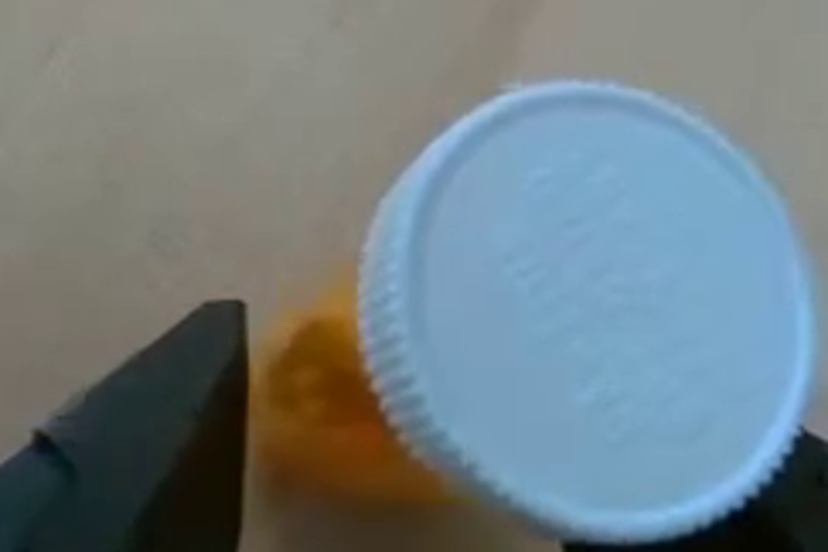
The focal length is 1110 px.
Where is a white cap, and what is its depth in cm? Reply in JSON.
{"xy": [587, 311], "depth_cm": 6.2}
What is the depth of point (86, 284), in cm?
12.5
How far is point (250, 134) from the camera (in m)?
0.134
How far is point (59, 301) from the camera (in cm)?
12.4
